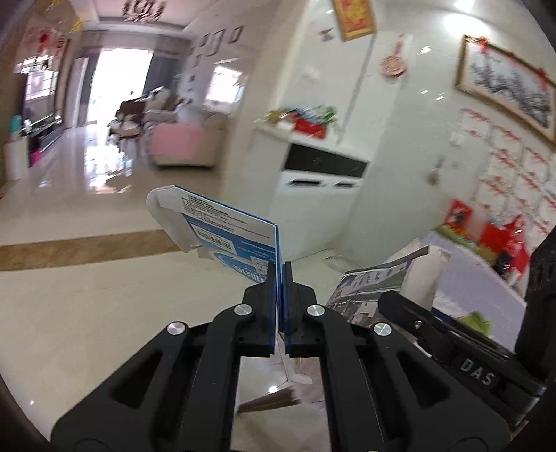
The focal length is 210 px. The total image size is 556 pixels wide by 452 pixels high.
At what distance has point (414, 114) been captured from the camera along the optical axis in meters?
1.226

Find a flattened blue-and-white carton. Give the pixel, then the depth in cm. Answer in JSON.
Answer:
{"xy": [226, 230], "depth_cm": 15.3}

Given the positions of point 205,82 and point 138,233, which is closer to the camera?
point 138,233

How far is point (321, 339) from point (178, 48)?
19.695 ft

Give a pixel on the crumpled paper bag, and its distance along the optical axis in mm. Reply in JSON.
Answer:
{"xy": [393, 278], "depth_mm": 154}

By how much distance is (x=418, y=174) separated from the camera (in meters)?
1.278

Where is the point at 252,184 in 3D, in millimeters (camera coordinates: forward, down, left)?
(1196, -169, 151)

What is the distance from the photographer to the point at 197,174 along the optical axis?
8.306 feet

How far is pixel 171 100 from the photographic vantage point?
12.600 ft

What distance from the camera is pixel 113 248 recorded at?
101.9 cm

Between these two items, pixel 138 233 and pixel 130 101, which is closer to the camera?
pixel 138 233

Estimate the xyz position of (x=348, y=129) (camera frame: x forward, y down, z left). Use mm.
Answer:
(1624, -702, -567)

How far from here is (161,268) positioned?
3.491ft

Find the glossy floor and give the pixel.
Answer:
[87,295]

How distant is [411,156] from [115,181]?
2.656m

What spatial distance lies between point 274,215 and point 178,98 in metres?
4.225

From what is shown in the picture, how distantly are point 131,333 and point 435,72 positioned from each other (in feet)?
7.946

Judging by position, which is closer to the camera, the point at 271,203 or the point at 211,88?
the point at 271,203

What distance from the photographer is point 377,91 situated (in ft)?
4.509

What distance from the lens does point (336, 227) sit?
5.616 ft
